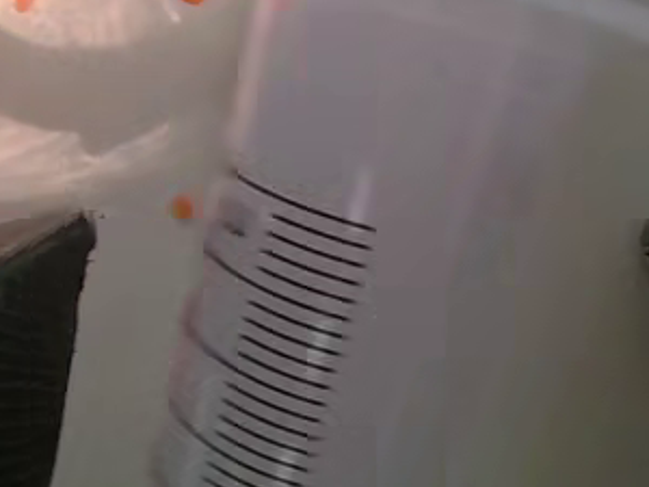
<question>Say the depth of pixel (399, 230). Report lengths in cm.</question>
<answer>Seen from the camera, pixel (399, 230) lies at a depth of 8.9 centimetres.</answer>
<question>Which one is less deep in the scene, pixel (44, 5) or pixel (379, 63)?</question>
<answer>Weighing pixel (44, 5) against pixel (379, 63) for camera distance, the nearer is pixel (379, 63).</answer>
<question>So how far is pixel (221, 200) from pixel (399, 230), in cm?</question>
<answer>distance from pixel (221, 200) to pixel (399, 230) is roughly 1.9 centimetres</answer>
